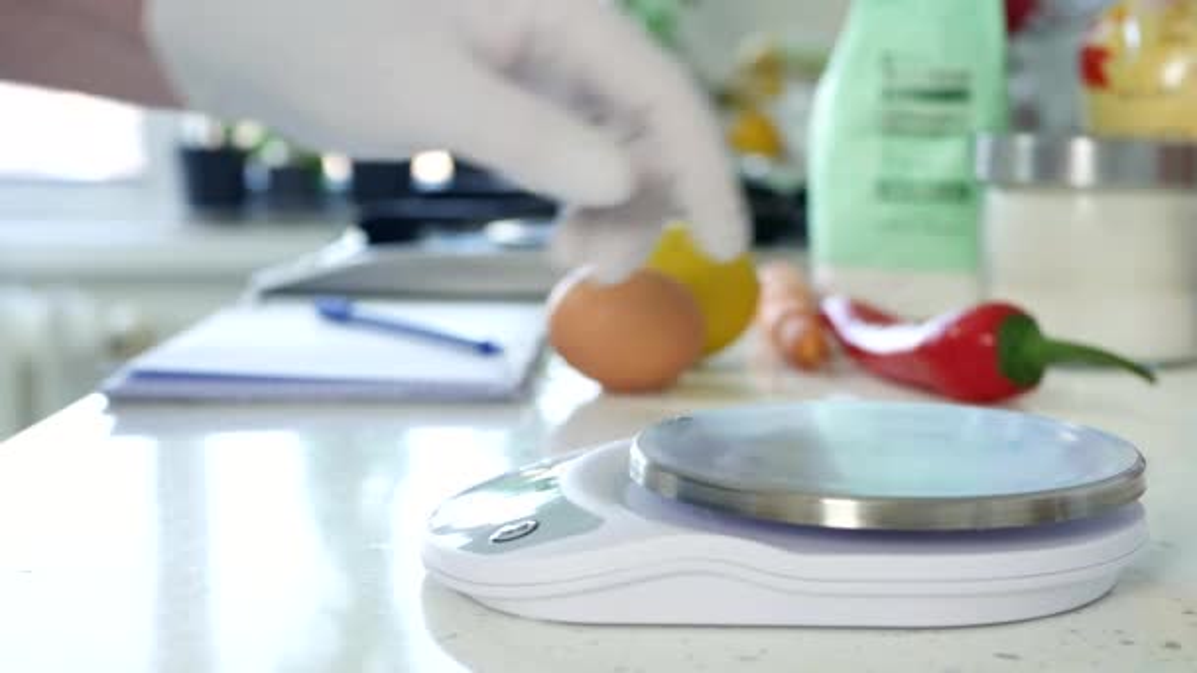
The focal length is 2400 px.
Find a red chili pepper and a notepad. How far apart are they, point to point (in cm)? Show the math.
Red chili pepper: at (959, 349), depth ≈ 91.5 cm
Notepad: at (339, 355), depth ≈ 99.1 cm
Difference in the image plane ≈ 24.5 cm
Depth difference = 99.1 - 91.5 = 7.6 cm
Straight-line distance = √(difference in the image plane² + depth difference²) = √(24.5² + 7.6²) = 25.7 cm
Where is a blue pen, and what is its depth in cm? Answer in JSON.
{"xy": [398, 327], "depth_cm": 106.1}
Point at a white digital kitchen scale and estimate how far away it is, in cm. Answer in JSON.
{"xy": [802, 520], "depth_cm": 66.5}
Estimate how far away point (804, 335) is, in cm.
101.1
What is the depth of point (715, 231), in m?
0.894
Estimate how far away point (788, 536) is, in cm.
67.2
